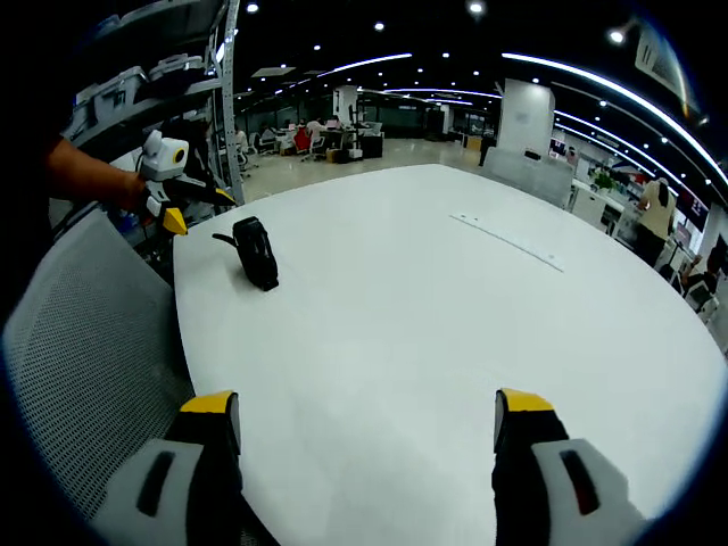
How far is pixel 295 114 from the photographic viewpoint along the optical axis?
16.724 feet

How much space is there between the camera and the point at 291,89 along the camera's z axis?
470.8 cm

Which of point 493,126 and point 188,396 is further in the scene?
point 493,126

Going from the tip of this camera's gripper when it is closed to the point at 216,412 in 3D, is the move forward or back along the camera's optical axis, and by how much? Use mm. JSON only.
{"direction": "back", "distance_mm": 48}

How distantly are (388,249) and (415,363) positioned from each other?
0.735 feet

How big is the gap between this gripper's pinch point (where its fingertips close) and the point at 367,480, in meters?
0.10

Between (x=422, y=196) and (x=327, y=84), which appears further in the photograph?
(x=327, y=84)

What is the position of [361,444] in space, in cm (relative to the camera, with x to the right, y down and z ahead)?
(-0.5, 13.7, 17.0)

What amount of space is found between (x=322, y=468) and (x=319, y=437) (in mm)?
29

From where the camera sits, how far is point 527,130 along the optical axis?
3892mm

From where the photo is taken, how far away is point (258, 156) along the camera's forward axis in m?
5.15

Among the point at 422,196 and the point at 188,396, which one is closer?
the point at 188,396

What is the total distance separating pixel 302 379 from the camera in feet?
0.72

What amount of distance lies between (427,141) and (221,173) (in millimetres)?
5521

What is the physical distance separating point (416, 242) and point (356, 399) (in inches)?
12.07

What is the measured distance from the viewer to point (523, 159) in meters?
0.88

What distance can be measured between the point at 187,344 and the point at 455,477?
0.33 meters

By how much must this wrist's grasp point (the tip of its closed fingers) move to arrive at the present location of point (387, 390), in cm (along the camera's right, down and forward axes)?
(1.5, 4.1, 8.6)

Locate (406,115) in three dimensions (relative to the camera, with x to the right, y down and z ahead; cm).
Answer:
(105.3, -446.5, 525.1)

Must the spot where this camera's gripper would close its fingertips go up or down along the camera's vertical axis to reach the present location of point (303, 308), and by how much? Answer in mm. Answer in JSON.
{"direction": "up", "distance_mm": 28}

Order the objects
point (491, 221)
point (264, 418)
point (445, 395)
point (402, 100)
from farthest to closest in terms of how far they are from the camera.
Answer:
point (402, 100) → point (491, 221) → point (445, 395) → point (264, 418)

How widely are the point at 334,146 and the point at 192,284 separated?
15.827 ft

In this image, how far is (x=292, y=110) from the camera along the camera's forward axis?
5.05 meters

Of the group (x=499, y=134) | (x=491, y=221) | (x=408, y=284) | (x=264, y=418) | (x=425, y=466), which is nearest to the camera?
(x=425, y=466)

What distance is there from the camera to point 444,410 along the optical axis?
0.19 m

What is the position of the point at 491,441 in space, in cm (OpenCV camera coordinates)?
(11.3, 14.5, 16.1)

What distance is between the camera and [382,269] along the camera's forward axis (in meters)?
0.37
